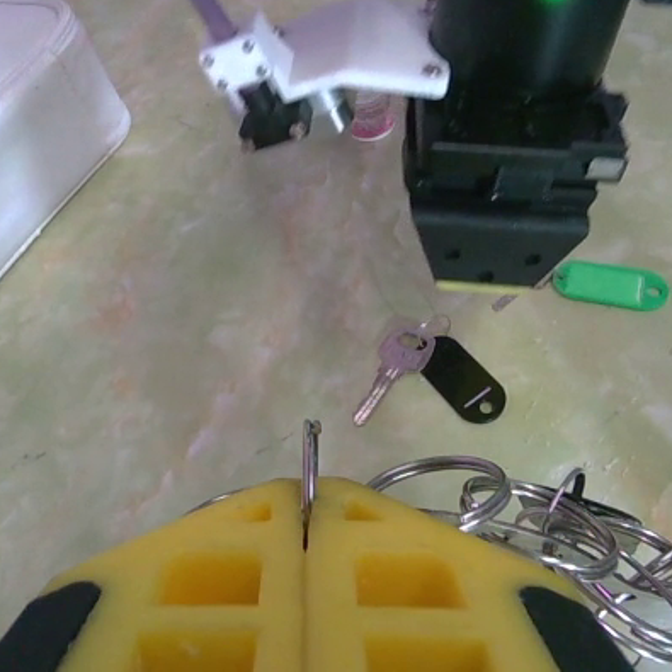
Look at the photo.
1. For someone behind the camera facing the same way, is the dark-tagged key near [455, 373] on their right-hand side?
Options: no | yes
yes
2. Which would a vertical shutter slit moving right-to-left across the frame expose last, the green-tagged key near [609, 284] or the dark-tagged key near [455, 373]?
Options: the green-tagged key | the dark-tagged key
the dark-tagged key
